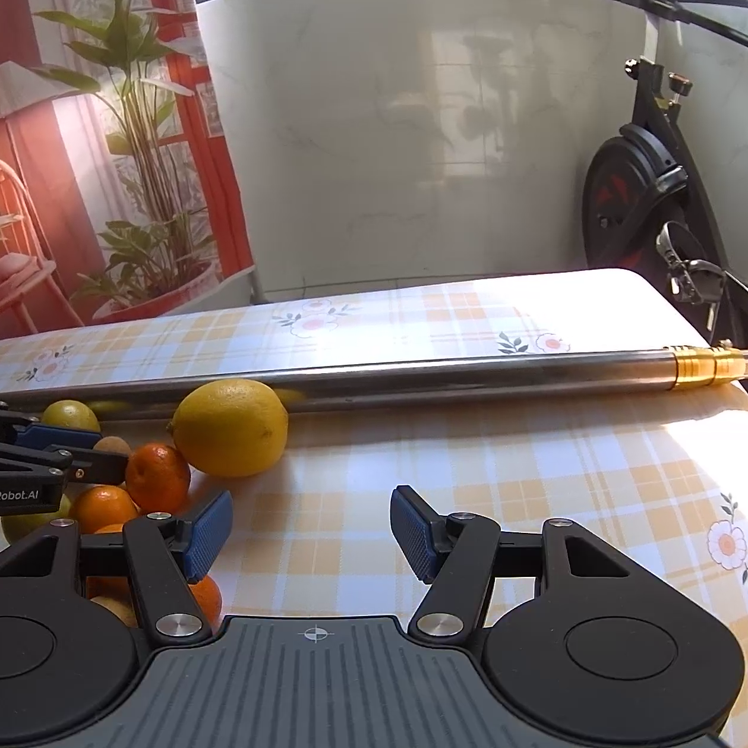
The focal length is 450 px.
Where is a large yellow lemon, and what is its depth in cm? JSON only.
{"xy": [230, 427], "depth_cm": 22.3}
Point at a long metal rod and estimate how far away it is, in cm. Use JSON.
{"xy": [309, 390], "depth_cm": 26.8}
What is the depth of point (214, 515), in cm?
11.7
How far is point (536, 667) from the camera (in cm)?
4.6
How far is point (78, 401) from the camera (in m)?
0.273
